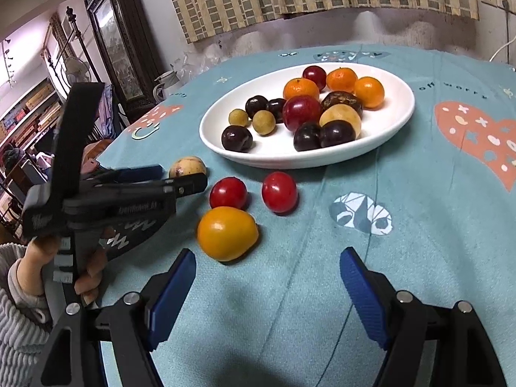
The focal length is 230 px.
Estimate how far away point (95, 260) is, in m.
0.14
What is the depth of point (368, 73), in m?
0.27
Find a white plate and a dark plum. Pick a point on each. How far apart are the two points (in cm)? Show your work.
White plate: pixel (383, 119), depth ≈ 21.7 cm
Dark plum: pixel (235, 138), depth ≈ 21.8 cm
Difference across the image ≈ 15.7 cm
Depth difference = 21.8 − 21.7 = 0.1 cm
Total distance = √(difference across the image² + depth difference²) = √(15.7² + 0.1²) = 15.7 cm
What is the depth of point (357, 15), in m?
0.70
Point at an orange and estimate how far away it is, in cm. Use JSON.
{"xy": [368, 89], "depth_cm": 22.0}
